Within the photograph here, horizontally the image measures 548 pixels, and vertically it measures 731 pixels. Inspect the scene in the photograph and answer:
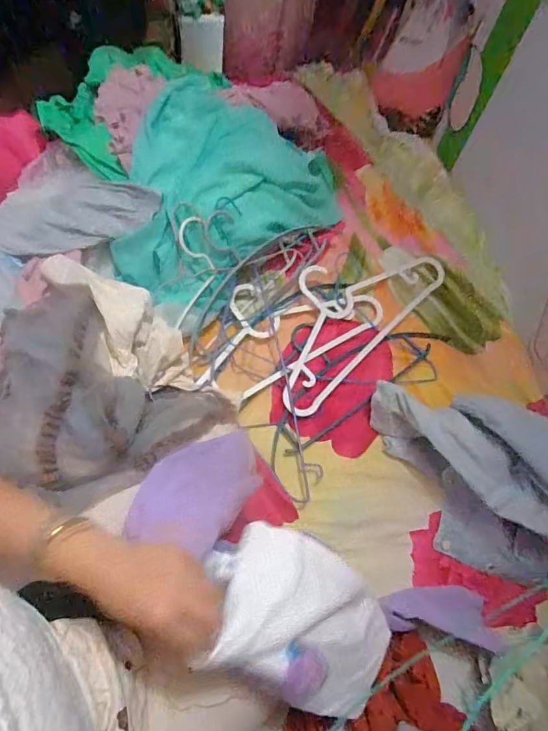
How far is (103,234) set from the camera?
2.219ft

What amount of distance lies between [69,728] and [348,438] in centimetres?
52.7

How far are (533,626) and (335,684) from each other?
0.287 m

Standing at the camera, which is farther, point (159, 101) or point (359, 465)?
point (159, 101)

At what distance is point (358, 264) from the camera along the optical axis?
830mm

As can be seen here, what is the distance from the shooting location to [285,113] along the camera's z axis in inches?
34.24

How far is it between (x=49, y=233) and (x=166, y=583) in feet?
1.842

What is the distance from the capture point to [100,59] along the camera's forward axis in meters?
0.892

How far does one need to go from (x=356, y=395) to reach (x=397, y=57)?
2.242 feet

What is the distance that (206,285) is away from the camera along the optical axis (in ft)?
2.318

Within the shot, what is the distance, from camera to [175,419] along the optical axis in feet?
1.837

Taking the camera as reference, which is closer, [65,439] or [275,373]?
[65,439]

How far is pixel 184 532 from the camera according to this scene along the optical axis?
38.6cm

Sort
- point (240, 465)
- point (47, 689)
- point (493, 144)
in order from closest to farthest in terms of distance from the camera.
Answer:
1. point (47, 689)
2. point (240, 465)
3. point (493, 144)

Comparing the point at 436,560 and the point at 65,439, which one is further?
the point at 436,560

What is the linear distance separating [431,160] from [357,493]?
2.168 feet

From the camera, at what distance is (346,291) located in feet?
2.597

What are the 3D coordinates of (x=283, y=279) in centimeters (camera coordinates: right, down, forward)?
(1.0, -13.7, 78.7)

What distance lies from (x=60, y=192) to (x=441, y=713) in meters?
0.923

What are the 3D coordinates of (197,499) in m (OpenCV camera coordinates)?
(-0.082, 0.142, 0.435)

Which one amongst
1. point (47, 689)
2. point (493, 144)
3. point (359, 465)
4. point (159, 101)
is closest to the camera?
point (47, 689)

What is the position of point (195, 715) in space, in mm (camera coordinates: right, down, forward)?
(-82, 368, 396)

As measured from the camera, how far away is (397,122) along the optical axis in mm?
974
